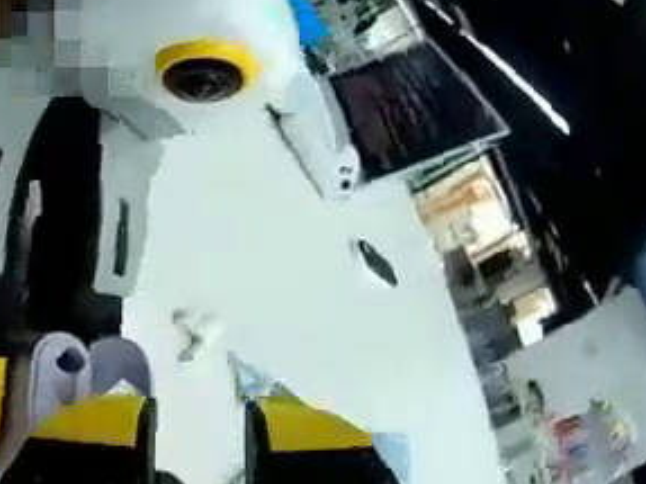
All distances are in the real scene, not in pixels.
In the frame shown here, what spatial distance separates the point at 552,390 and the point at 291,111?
4761mm

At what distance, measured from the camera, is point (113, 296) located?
0.481 ft

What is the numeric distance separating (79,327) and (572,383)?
16.710 ft

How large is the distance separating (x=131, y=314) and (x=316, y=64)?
968mm

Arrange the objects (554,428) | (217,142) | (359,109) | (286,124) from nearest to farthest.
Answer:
(217,142), (286,124), (359,109), (554,428)

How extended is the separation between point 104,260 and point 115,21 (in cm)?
7.8

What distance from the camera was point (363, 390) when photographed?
0.421m

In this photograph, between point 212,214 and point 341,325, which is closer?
point 212,214

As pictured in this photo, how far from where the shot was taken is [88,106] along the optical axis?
0.133 m

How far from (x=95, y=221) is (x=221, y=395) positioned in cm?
13.4

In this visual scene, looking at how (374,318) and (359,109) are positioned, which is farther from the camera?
(359,109)

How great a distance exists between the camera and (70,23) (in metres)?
0.092

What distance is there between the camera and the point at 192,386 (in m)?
0.222

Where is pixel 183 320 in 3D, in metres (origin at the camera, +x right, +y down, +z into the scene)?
(-0.070, 0.042, 0.236)

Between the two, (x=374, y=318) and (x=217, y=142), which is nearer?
(x=217, y=142)

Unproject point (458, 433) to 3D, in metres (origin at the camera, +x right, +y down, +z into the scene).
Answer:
(0.224, 0.303, 0.693)

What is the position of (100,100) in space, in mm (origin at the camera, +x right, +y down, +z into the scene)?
(-66, -42, 126)

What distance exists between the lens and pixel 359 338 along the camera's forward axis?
0.470 meters

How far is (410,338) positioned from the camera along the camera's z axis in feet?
2.179

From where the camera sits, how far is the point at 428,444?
531mm

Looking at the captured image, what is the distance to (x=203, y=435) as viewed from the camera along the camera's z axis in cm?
21.2

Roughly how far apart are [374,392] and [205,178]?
0.857 feet

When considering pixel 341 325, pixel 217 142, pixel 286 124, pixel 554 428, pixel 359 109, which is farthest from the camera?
pixel 554 428
